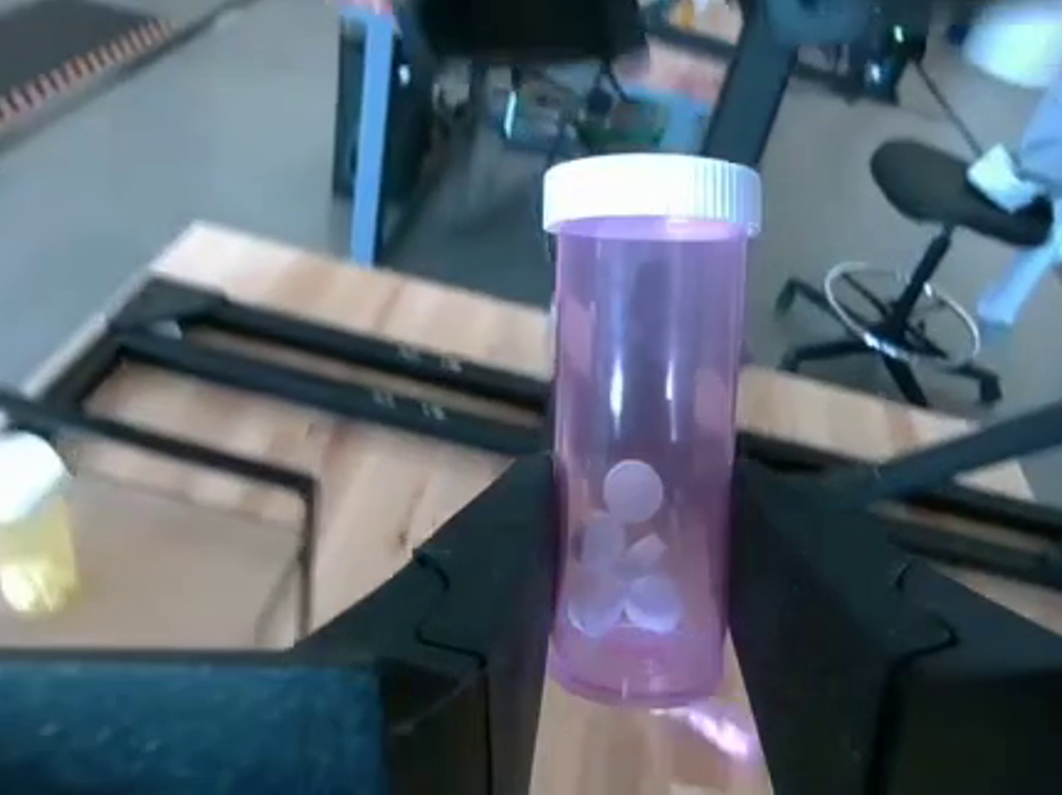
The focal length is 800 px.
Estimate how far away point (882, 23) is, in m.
0.175
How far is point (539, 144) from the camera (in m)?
2.483
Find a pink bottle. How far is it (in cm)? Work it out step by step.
Location: (650, 216)
Opposite edges: (652, 156), (652, 704)
Size in pixels = 704 - 156 = 548 px
Physical size ≈ 6.5 cm
Distance = focal length × physical size / size in pixels = 800 × 6.5 / 548 = 9.5 cm
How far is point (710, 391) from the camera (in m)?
0.097
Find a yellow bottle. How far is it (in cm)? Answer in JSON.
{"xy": [8, 470], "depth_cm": 24.0}
